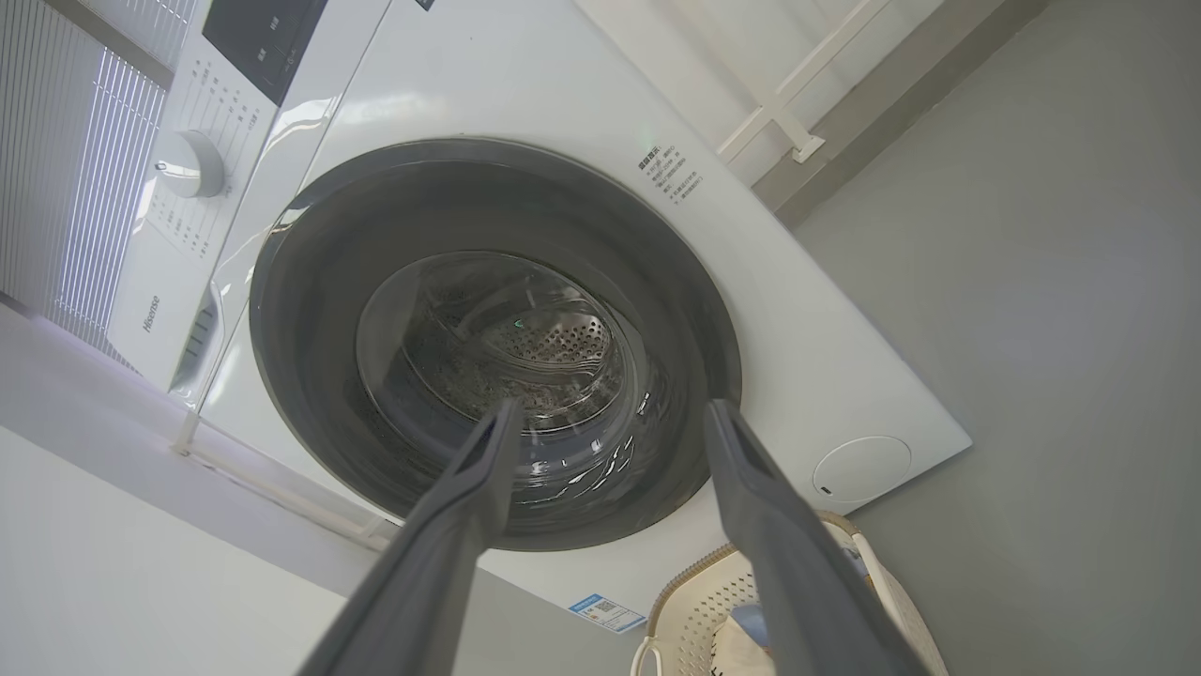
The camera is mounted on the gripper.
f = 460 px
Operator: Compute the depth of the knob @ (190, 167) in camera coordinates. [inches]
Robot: 14.7 in
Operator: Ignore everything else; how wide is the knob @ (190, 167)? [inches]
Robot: 2.3 in
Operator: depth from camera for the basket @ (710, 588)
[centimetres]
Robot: 57.4 cm
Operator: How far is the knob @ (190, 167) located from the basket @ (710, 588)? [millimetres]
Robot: 680 mm
